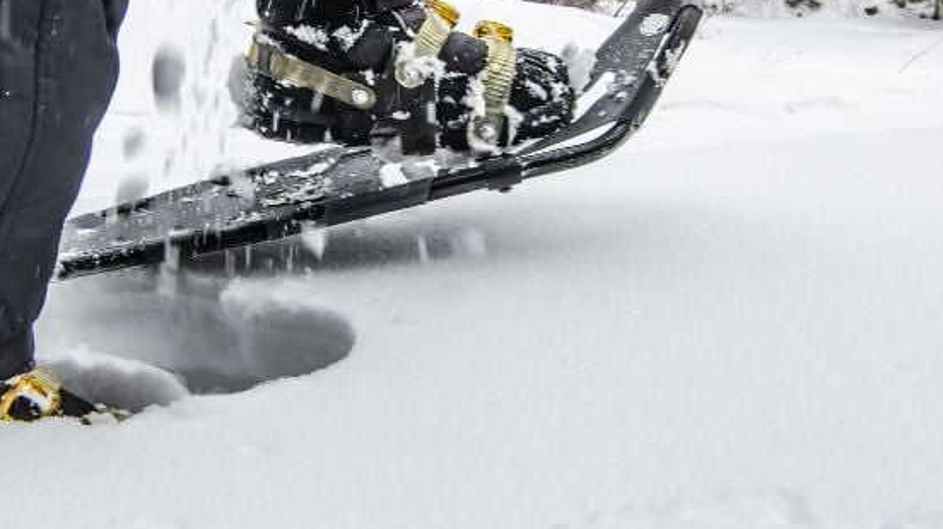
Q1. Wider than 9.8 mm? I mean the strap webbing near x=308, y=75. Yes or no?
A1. yes

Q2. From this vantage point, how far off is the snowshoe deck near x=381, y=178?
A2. 102.1 cm

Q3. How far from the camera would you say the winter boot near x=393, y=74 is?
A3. 104.6 cm

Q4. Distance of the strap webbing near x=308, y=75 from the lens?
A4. 106.3 cm

